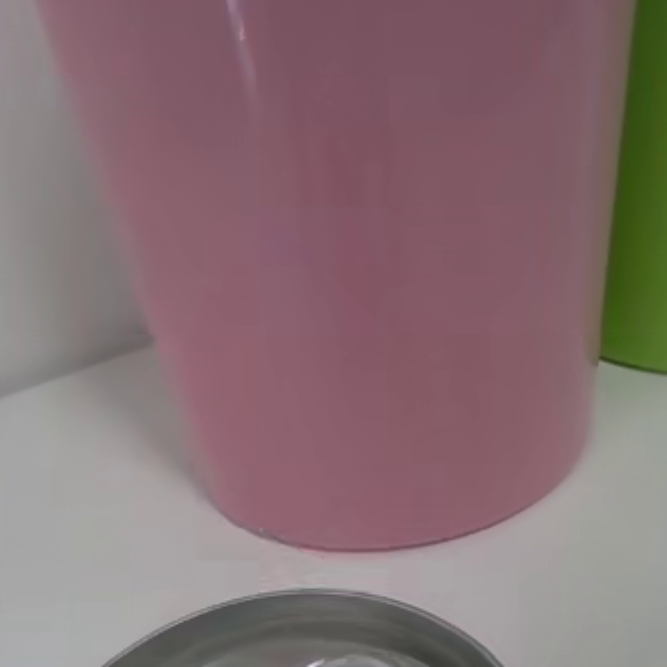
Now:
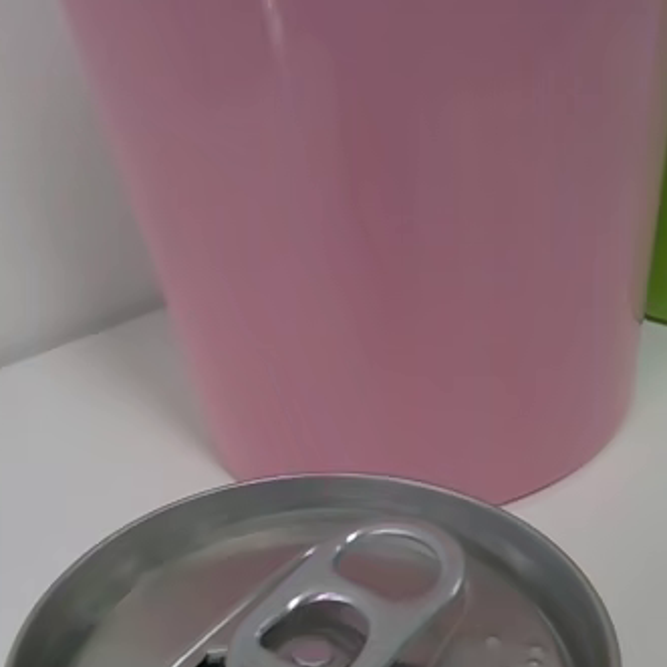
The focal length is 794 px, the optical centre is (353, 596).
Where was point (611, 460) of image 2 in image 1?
[566, 494]
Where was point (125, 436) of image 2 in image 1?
[116, 466]
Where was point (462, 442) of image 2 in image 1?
[425, 478]
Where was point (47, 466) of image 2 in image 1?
[41, 494]
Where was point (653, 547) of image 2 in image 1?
[601, 576]
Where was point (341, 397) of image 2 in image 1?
[314, 438]
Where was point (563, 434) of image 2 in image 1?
[519, 471]
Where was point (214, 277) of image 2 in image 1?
[198, 328]
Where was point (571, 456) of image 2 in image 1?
[528, 491]
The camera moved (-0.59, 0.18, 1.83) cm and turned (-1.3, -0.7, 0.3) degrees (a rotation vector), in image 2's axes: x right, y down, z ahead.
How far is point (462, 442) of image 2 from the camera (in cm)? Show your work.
Match in image 1: (425, 478)
Lens distortion: small
Without the rotation = (425, 478) rotated by (1.3, 0.7, -0.3) degrees = (434, 459)
Parallax in x = 434 − 462 = -28 px
Pixels from centre = 434 − 353 = 81 px
Depth = (focal length × move right − pixels from centre × move ahead) ÷ parallax = (794 × (-0.59) − 81 × 1.83) ÷ (-28) = (-468.46 − 148.23) ÷ (-28) = -616.69 ÷ (-28) = 22.0 cm
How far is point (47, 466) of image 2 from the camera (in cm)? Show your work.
Match in image 1: (41, 494)
Lens distortion: small
Without the rotation = (41, 494) rotated by (1.3, 0.7, -0.3) degrees = (51, 478)
Parallax in y = 478 − 466 = 12 px
Pixels from centre = 478 − 596 = -118 px
Depth = (focal length × move down − pixels from centre × move ahead) ÷ parallax = (794 × 0.18 − (-118) × 1.83) ÷ 12 = (142.92 − (-215.94)) ÷ 12 = 358.86 ÷ 12 = 29.9 cm
